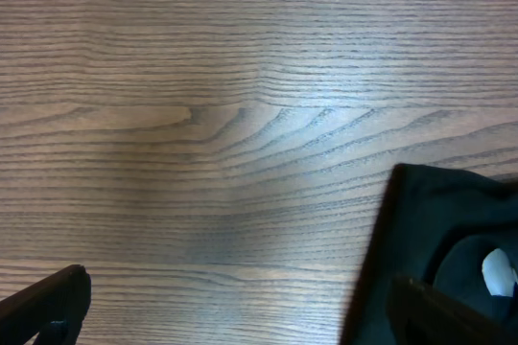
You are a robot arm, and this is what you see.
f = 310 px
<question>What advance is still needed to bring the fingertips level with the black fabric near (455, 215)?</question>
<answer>approximately 12.0 centimetres</answer>
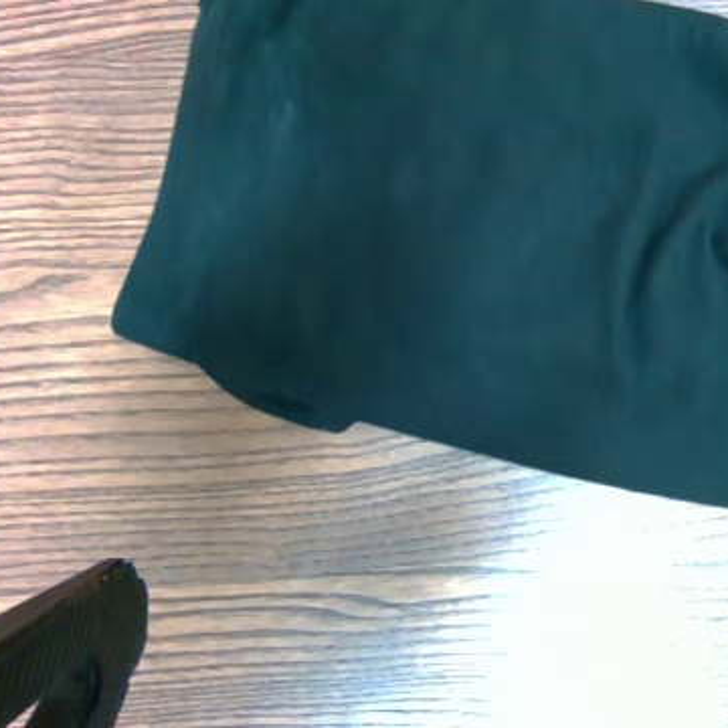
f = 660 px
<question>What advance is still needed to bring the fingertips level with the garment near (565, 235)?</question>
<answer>approximately 17.4 centimetres</answer>
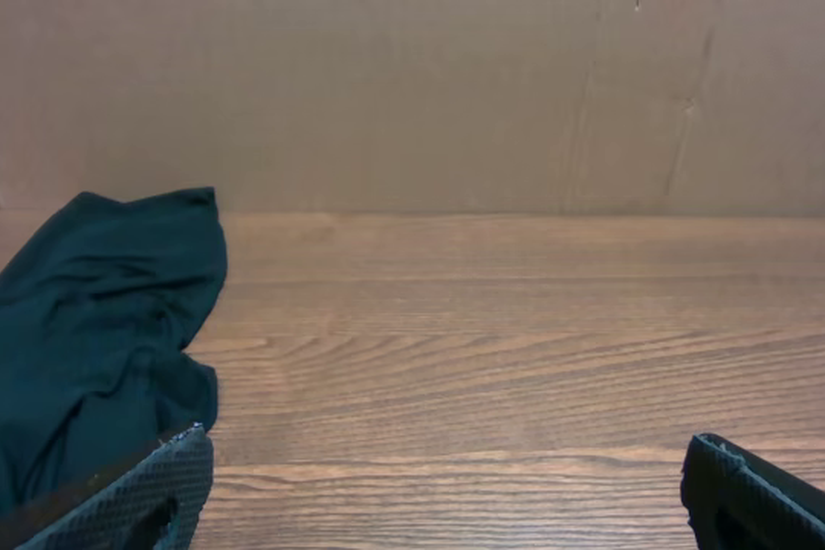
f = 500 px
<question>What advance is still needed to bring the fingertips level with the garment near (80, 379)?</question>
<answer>approximately 16.5 centimetres</answer>
